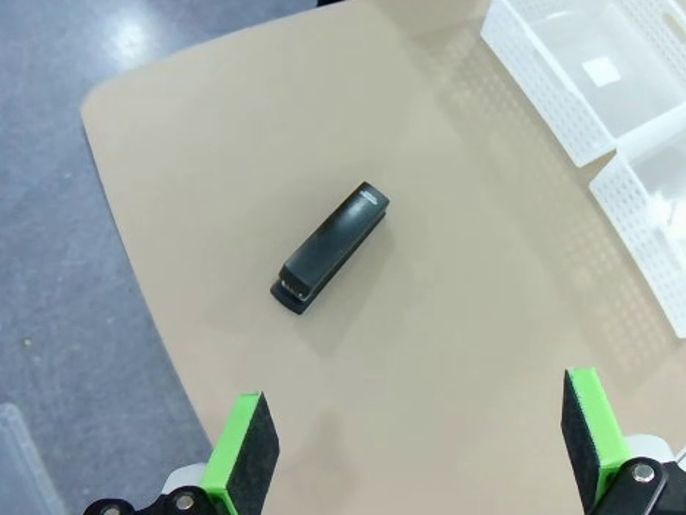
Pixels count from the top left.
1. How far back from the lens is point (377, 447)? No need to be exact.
40 centimeters
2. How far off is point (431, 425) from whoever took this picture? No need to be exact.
42 centimeters
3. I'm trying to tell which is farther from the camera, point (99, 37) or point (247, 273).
Point (99, 37)
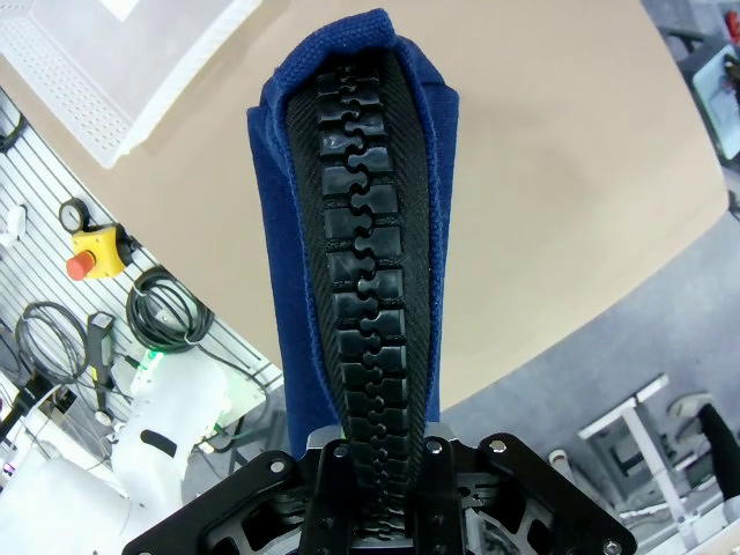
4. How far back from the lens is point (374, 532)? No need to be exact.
9 centimeters
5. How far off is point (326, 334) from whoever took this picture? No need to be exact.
8 centimeters
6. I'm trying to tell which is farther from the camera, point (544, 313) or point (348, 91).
Point (544, 313)
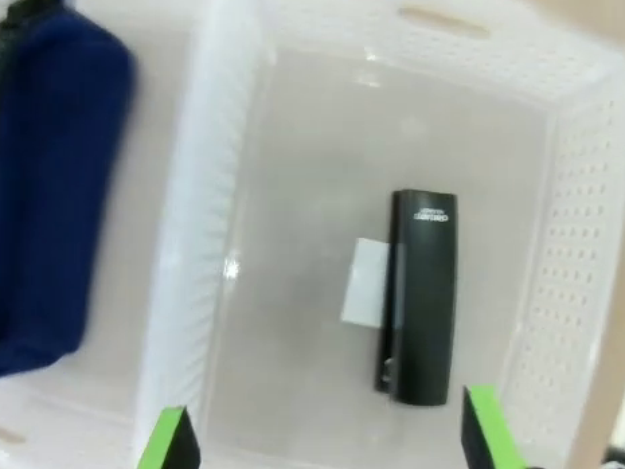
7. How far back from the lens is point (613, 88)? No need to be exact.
22 centimeters
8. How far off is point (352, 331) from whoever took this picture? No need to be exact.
28 centimeters
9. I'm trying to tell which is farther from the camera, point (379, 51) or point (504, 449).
Point (379, 51)
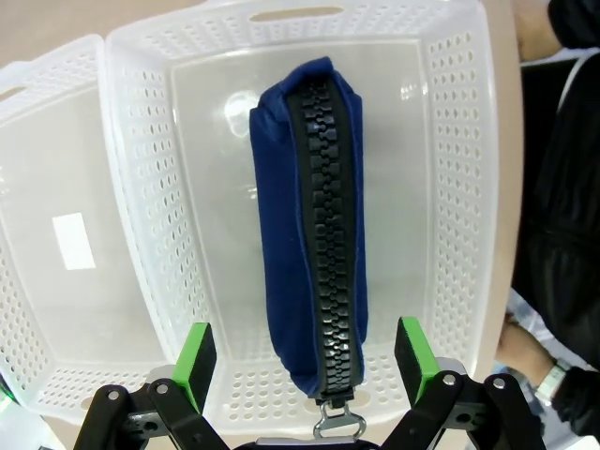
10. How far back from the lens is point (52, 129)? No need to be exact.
22 centimeters
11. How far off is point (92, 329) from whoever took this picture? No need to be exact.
28 centimeters
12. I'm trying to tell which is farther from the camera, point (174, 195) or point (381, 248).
Point (381, 248)
